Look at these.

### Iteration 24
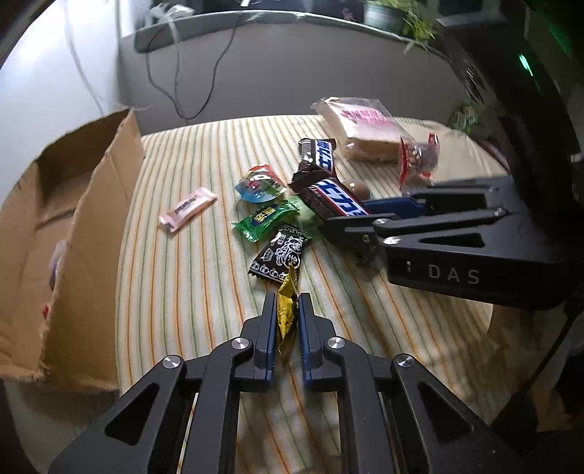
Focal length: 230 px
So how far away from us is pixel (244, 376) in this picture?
I'd estimate 65 mm.
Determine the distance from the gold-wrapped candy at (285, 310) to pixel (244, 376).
approx 47 mm
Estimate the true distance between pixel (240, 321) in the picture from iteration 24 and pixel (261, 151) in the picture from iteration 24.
About 172 mm apart.
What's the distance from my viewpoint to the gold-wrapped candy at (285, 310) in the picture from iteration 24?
Roughly 108 mm from the viewpoint.

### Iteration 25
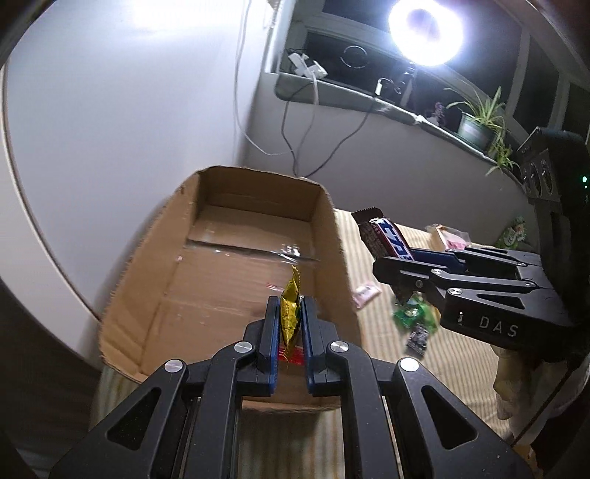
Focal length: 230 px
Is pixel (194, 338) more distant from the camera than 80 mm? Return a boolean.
true
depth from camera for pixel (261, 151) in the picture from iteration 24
Roughly 221 mm from the viewpoint.

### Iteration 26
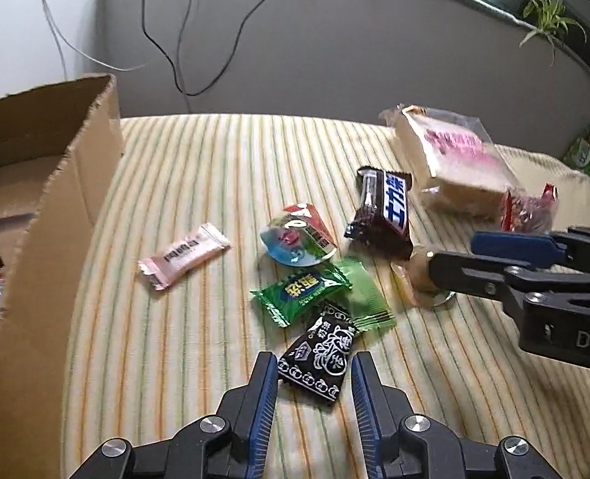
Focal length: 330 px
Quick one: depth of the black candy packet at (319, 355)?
Its depth is about 133 mm.
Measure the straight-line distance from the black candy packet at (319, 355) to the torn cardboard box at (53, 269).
Looks like 120 mm.
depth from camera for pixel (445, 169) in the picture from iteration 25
The camera is 608 mm from pixel (445, 169) in the picture from iteration 25.
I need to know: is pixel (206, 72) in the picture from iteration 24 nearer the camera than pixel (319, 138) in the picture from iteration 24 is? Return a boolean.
false
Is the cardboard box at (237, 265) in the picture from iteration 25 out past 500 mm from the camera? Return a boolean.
false
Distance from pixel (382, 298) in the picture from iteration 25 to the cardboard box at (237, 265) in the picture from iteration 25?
Just about 174 mm.
